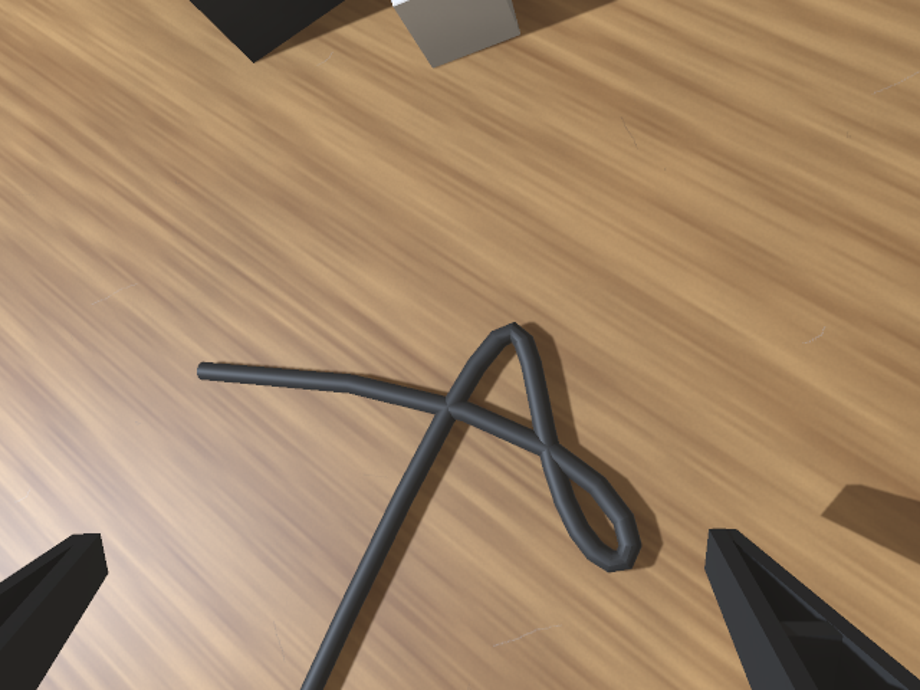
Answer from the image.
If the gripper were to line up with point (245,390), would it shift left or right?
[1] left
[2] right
[1] left
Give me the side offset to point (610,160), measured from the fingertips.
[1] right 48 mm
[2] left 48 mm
[1] right 48 mm
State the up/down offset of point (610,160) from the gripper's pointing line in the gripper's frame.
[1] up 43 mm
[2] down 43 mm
[1] up 43 mm
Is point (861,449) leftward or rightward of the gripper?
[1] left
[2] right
[2] right
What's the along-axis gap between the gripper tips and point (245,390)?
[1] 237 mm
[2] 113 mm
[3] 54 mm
[2] 113 mm
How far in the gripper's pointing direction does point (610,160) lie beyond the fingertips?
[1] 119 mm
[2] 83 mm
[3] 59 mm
[1] 119 mm
